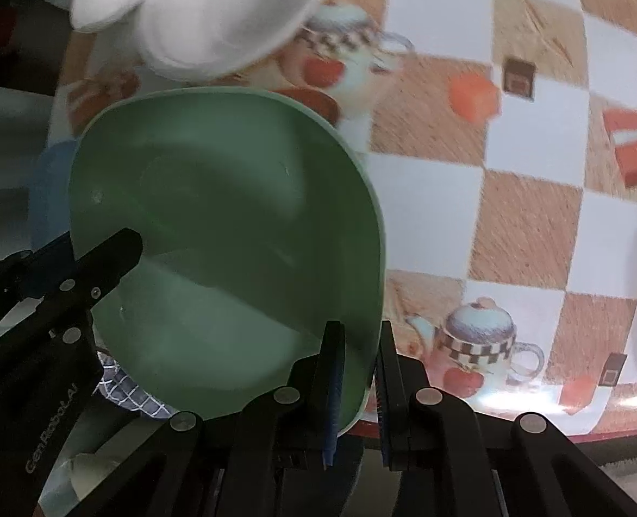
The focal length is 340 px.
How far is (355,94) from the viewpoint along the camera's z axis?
0.610ft

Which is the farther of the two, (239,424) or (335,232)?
(335,232)

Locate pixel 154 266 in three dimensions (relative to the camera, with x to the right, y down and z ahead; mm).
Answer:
(-84, 5, 156)

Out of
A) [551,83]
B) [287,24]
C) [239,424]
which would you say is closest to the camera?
[239,424]

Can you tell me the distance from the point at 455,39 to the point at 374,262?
0.161 meters

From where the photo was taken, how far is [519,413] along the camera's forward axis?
0.190m

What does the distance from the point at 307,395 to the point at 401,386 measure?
0.024 m

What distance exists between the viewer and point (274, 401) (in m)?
0.075

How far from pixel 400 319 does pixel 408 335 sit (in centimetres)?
1.3

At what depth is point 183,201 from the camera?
13.8 centimetres

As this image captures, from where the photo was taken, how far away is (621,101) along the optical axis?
0.136m

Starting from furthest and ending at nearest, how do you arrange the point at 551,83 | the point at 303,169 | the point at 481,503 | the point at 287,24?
the point at 287,24 > the point at 551,83 > the point at 303,169 > the point at 481,503

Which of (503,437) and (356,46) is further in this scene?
(356,46)

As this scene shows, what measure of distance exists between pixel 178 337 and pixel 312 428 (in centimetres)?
11.5

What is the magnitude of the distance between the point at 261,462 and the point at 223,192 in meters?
0.105

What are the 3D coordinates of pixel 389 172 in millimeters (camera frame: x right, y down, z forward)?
(41, -51, 190)

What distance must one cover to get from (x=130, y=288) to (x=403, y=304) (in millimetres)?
158

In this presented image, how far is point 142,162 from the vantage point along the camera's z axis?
0.130m

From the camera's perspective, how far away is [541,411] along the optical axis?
185 mm

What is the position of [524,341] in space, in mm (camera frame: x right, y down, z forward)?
(132, 56, 183)

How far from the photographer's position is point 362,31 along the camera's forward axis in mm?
177

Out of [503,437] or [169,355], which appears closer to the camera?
[503,437]

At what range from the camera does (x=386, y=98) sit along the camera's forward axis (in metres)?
0.182
